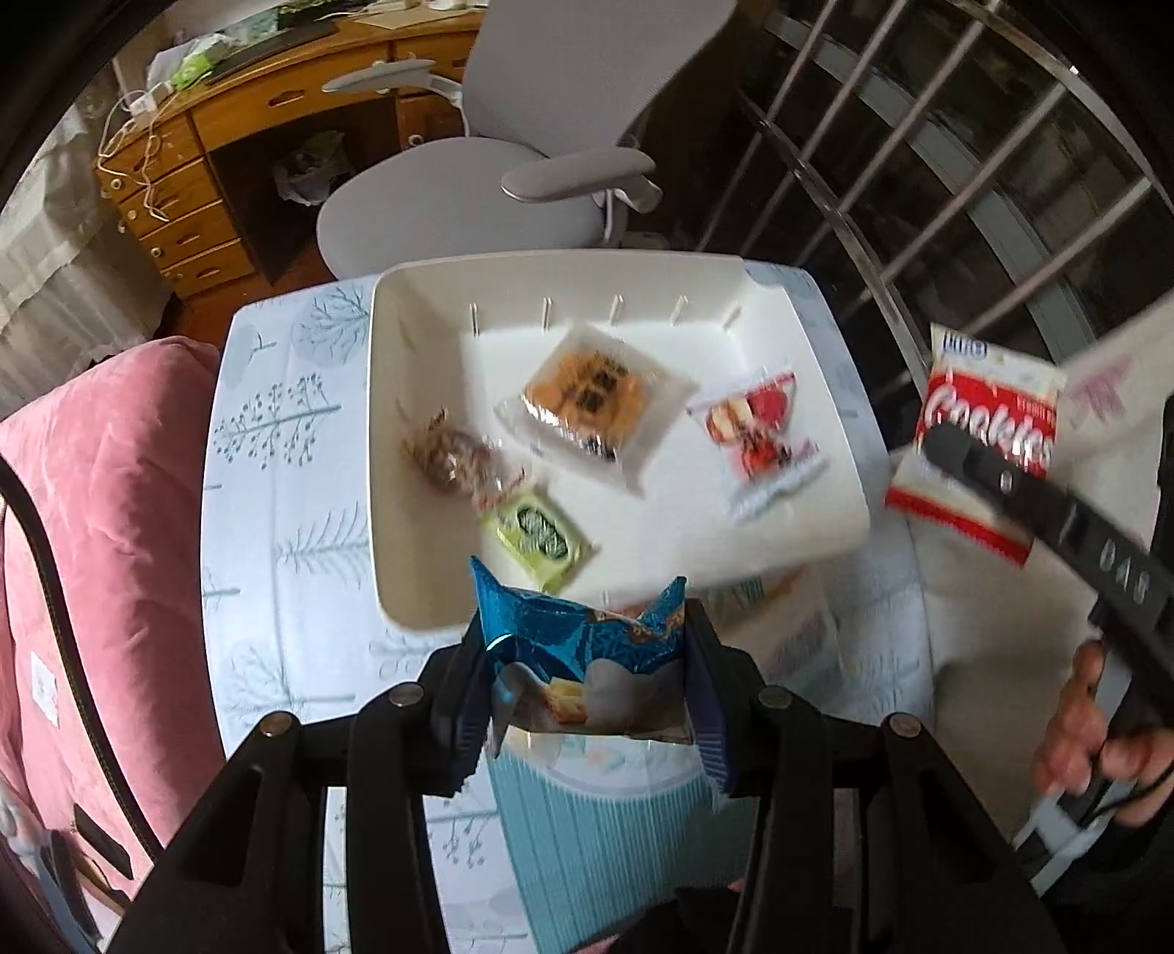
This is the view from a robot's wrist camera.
1. width of the green packet at (x=540, y=538)? Report lengths in cm.
4.4 cm
2. What does the green packet at (x=540, y=538) measure lengthwise? Report lengths in cm.
6.7 cm
3. Which is the closer of the two, the white tray or the blue packet at (x=572, y=667)?
the blue packet
4. What's the range from the camera to the green packet at (x=540, y=538)? Report lengths in cm.
30.3 cm
